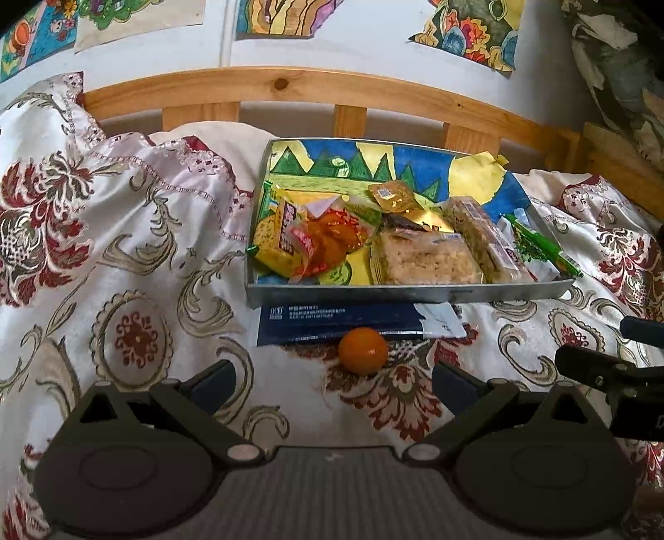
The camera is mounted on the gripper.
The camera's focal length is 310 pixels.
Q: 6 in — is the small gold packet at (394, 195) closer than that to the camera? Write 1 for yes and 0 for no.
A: 0
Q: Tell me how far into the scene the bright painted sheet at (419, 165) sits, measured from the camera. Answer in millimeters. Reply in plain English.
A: The bright painted sheet at (419, 165) has a depth from the camera of 404 mm.
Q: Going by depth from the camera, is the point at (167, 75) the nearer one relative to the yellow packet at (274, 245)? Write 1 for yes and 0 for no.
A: 0
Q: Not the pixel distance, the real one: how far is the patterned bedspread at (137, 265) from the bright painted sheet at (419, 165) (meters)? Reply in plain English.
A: The estimated distance from the bright painted sheet at (419, 165) to the patterned bedspread at (137, 265) is 0.374 m.
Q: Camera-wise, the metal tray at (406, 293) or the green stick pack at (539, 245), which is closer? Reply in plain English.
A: Comparing how far the metal tray at (406, 293) and the green stick pack at (539, 245) are from the camera, the nearer is the metal tray.
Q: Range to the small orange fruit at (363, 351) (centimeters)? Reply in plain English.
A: From the lens, the small orange fruit at (363, 351) is about 20.0 cm away.
